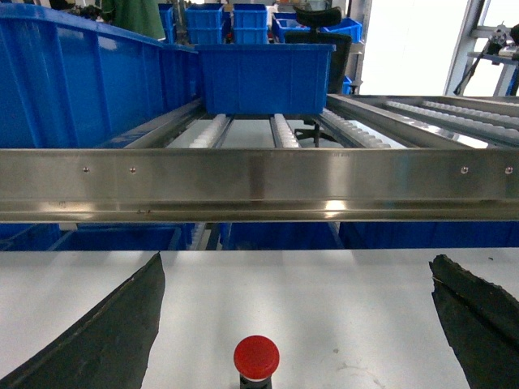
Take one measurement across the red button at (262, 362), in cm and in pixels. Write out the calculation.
Actual size: about 3.7 cm
Opposite edges: (233, 362), (279, 362)
Size in the image = 279 - 233 = 46 px
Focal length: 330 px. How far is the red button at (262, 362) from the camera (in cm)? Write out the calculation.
Distance from the camera = focal length * actual size / size in the image = 330 * 3.7 / 46 = 26.5 cm
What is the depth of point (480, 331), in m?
0.081
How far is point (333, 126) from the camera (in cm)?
79.4
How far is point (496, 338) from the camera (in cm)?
7.6
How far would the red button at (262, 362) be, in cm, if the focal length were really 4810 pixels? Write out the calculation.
Distance from the camera = focal length * actual size / size in the image = 4810 * 3.7 / 46 = 386.9 cm
